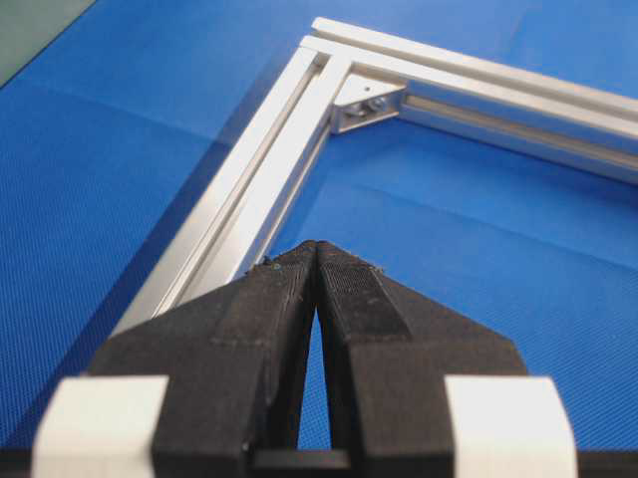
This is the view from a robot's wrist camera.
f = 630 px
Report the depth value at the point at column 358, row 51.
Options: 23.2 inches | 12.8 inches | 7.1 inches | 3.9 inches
12.8 inches
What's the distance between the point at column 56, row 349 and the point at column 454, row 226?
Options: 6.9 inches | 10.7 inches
6.9 inches
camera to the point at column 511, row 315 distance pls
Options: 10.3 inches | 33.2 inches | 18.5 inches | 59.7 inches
10.3 inches
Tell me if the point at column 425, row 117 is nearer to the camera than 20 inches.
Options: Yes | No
Yes
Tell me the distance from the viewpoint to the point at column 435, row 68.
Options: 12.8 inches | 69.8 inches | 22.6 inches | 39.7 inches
12.8 inches
